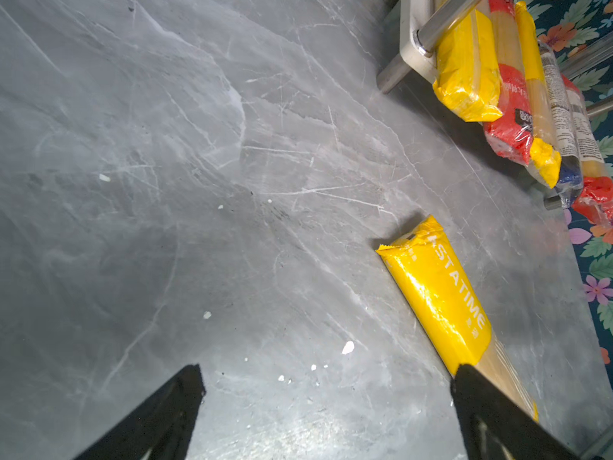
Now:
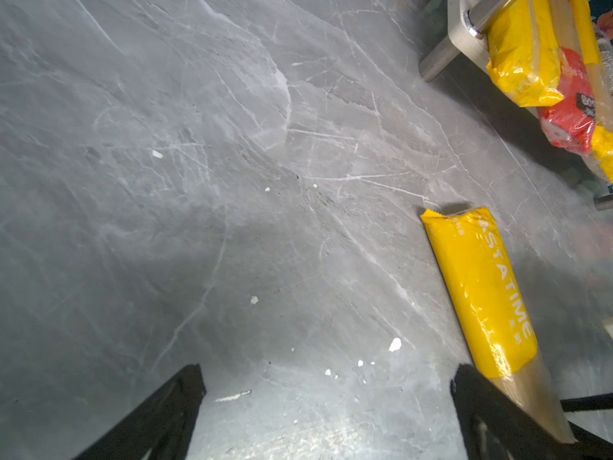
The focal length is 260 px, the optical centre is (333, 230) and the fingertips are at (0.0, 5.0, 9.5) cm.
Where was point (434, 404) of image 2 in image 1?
[384, 400]
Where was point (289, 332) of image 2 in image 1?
[242, 343]
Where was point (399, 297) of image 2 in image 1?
[353, 303]
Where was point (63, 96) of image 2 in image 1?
[1, 123]
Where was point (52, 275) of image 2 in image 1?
out of view
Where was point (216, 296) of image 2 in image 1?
[168, 314]
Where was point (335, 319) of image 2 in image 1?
[289, 328]
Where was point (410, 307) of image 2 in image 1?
[363, 311]
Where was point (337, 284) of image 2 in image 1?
[291, 294]
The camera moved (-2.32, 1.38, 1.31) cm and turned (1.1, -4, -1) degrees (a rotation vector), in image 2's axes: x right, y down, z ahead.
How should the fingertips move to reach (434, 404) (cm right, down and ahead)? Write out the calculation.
In image 1: (384, 400)
Lens distortion: small
Without the rotation = (384, 400) rotated by (-1.1, 4, 1) degrees = (401, 411)
Disparity in x = 401 - 434 = -33 px
Pixels from centre = 401 - 333 = 68 px
Depth = (focal length * move right - pixels from centre * move ahead) / disparity = (260 * (-2.32) - 68 * 1.31) / (-33) = (-603.2 - 89.08) / (-33) = -692.28 / (-33) = 21.0 cm
Right of the camera: about 8.2 cm
Down from the camera: about 13.2 cm
Offset = (right, down, depth) - fingertips = (8.2, 13.2, 21.0) - (0.0, 5.0, 9.5) = (8.2, 8.2, 11.5) cm
Between the fingers? no
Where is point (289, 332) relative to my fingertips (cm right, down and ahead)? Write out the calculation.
In image 1: (242, 343)
Lens distortion: small
Without the rotation = (242, 343) rotated by (-1.1, 4, 1) degrees = (259, 345)
Disparity in x = 259 - 289 = -30 px
Pixels from centre = 259 - 333 = -74 px
Depth = (focal length * move right - pixels from centre * move ahead) / disparity = (260 * (-2.32) - (-74) * 1.31) / (-30) = (-603.2 - (-96.94)) / (-30) = -506.26 / (-30) = 16.9 cm
Right of the camera: about -2.8 cm
Down from the camera: about 6.2 cm
Offset = (right, down, depth) - fingertips = (-2.8, 6.2, 16.9) - (0.0, 5.0, 9.5) = (-2.8, 1.2, 7.4) cm
Between the fingers? no
